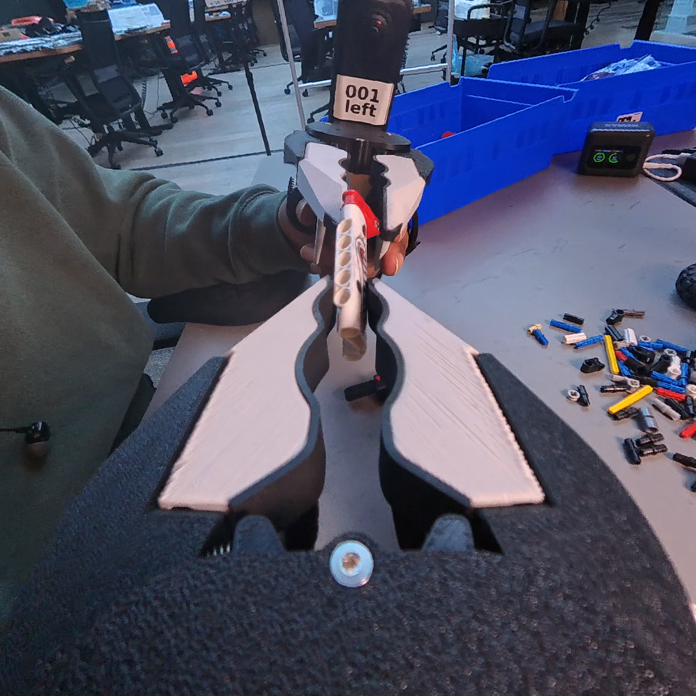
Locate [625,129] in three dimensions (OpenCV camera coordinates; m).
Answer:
(0.357, -0.283, 0.459)

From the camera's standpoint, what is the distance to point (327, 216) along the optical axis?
16.4 cm

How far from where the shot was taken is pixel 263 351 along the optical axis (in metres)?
0.098

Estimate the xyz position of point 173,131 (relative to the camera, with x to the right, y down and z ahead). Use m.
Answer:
(-1.759, -2.207, 3.703)

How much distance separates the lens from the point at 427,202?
0.450 meters

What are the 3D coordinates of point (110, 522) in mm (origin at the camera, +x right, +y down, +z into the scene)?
(-38, 27, 63)

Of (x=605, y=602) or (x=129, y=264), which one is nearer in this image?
(x=605, y=602)

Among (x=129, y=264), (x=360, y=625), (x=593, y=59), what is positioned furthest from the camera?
(x=593, y=59)

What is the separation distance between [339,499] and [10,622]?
0.561ft

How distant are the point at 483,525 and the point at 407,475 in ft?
0.048

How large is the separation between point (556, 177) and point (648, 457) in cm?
43.5

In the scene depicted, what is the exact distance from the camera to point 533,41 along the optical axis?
2.721 m

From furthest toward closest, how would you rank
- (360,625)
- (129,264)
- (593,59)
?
(593,59) > (129,264) > (360,625)

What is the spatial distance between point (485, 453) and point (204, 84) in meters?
5.737

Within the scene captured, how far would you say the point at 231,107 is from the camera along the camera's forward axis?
13.594 ft

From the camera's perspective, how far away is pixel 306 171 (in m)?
0.189

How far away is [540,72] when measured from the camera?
648 mm

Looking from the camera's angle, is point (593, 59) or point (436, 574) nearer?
point (436, 574)

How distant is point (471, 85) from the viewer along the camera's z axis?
58.8 centimetres

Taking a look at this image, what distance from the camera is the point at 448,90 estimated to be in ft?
1.948

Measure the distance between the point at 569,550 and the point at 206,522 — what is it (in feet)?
0.184

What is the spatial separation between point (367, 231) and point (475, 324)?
8.39 inches
